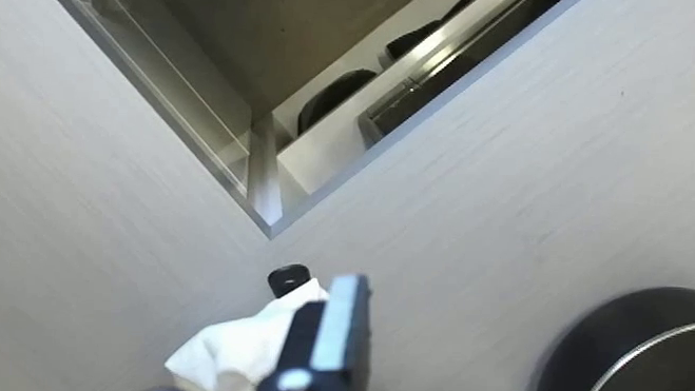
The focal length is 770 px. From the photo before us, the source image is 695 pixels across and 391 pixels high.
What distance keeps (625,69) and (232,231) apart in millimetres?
372

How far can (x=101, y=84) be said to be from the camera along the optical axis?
2.079 ft

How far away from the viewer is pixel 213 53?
155.4 cm

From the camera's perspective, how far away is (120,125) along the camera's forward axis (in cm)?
64.2

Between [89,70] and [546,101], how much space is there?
37.6 cm

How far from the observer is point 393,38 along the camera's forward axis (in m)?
1.517

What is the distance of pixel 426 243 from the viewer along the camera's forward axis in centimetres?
69.3

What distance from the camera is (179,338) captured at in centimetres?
69.1

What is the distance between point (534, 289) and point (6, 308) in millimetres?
458

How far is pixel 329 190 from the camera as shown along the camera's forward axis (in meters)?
0.682

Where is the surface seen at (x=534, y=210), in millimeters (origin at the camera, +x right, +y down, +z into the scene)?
(172, 14, 696)

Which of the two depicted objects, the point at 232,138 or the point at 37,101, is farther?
the point at 232,138

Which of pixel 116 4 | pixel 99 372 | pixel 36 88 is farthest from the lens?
pixel 116 4

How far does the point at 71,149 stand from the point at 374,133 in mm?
524

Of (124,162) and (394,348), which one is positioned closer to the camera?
(124,162)

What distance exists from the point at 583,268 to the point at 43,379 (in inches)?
19.36

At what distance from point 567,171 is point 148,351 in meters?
0.405

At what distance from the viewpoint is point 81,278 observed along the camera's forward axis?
0.672 metres

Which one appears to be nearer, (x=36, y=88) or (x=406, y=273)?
(x=36, y=88)

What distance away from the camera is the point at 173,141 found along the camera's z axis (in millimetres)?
649

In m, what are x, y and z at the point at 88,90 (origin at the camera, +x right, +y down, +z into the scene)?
(-0.200, -0.082, 0.634)

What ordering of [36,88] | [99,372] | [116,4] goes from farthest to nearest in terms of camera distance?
1. [116,4]
2. [99,372]
3. [36,88]

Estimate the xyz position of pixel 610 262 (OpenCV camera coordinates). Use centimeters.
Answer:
(25.2, 6.5, 71.7)
